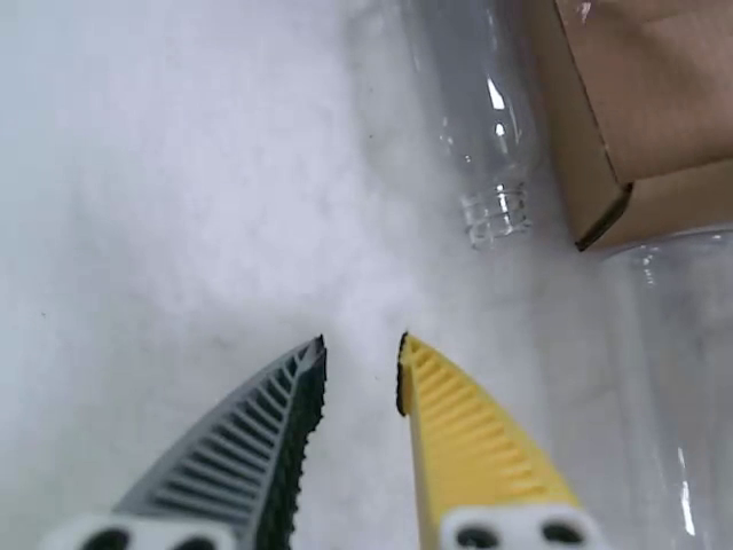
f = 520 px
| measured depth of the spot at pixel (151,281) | 201 millimetres |
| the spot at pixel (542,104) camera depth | 185 millimetres |
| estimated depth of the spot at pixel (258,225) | 199 millimetres |
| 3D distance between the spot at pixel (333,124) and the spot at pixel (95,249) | 109 millimetres |
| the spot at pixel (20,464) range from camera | 193 millimetres |
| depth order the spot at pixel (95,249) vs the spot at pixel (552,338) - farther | the spot at pixel (95,249) |
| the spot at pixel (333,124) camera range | 203 millimetres |
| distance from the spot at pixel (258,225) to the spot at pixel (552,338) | 114 millimetres |
